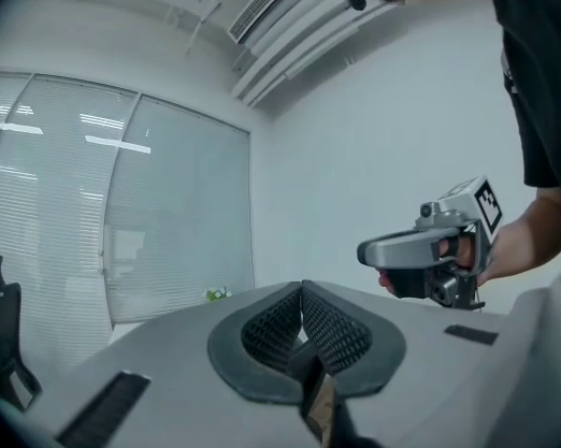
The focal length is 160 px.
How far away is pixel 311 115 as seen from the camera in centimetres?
132.3

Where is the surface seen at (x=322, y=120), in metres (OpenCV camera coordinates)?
(0.357, -0.914, 1.231)

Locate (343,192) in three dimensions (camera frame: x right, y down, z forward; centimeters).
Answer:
(45.4, -22.5, 110.1)

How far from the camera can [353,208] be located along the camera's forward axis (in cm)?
104.9

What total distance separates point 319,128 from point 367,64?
0.74m

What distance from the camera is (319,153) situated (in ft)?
4.11

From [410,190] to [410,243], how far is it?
3.107ft

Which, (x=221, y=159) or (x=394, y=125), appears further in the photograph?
(x=221, y=159)

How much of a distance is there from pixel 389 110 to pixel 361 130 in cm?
25.8

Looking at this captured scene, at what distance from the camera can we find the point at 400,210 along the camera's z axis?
0.82m

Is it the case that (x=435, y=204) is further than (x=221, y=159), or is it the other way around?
(x=221, y=159)

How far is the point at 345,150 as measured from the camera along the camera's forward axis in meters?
1.08

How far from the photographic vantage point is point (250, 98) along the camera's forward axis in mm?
1468

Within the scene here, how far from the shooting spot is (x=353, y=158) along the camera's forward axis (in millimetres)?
1044

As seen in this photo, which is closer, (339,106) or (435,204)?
(435,204)

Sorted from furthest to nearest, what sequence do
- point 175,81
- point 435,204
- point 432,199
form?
point 175,81, point 432,199, point 435,204

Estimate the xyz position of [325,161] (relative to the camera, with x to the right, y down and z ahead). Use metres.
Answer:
(0.355, -0.506, 1.216)

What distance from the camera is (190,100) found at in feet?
3.79

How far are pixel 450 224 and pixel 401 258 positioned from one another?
83 millimetres

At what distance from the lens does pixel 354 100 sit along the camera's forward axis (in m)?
1.01

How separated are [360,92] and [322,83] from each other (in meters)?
0.48

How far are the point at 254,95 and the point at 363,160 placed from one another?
4.441 ft

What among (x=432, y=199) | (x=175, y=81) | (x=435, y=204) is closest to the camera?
(x=435, y=204)
